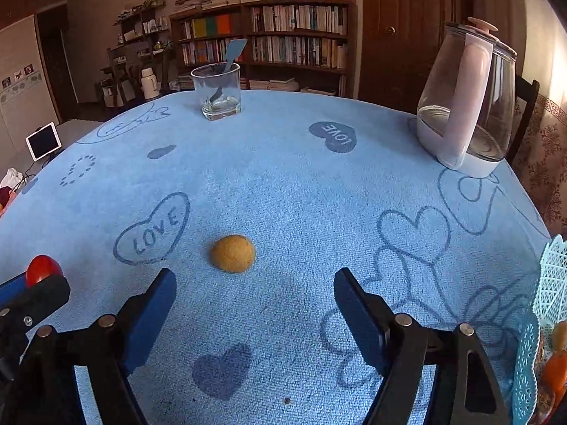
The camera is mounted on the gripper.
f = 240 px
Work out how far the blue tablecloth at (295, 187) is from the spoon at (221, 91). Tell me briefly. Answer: Estimated: 20.0 centimetres.
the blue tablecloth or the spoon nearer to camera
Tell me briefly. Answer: That's the blue tablecloth.
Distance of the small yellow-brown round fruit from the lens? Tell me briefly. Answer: It's 14.9 centimetres away.
